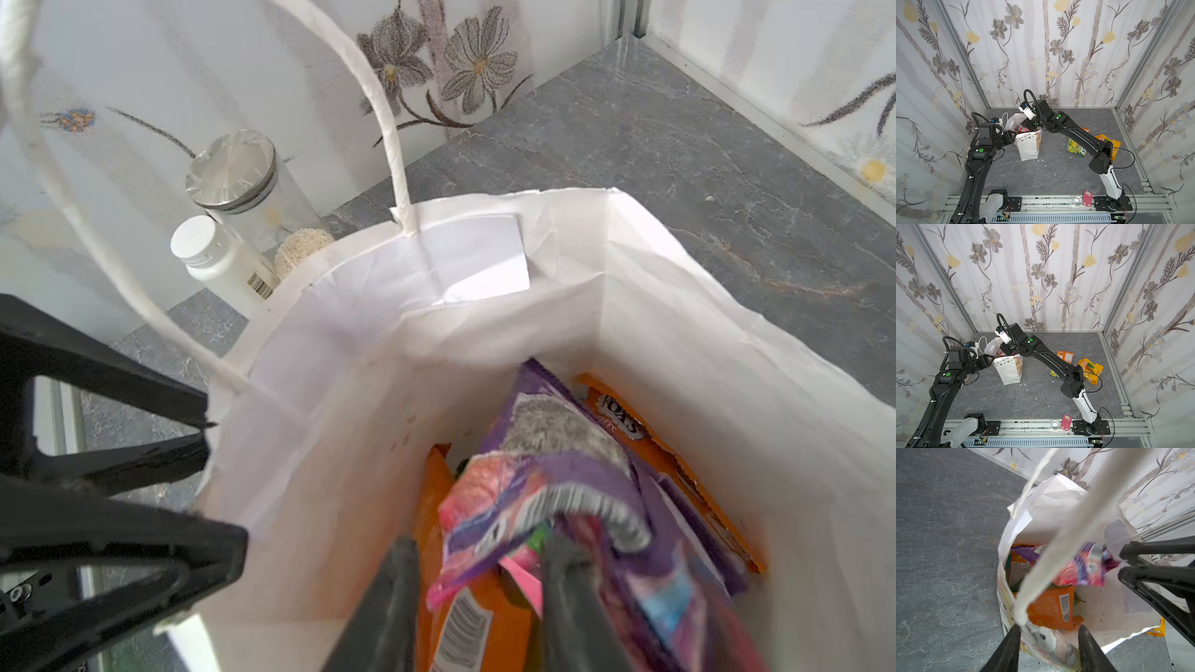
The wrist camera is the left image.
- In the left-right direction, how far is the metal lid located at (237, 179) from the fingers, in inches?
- 6.6 inches to the left
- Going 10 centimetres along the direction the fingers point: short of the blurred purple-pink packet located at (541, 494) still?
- no
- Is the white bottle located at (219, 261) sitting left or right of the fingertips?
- left
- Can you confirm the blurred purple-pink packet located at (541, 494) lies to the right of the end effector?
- yes
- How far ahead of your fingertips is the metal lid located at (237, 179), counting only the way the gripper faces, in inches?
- 11.2 inches
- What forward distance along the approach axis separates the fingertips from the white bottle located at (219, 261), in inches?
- 12.3 inches
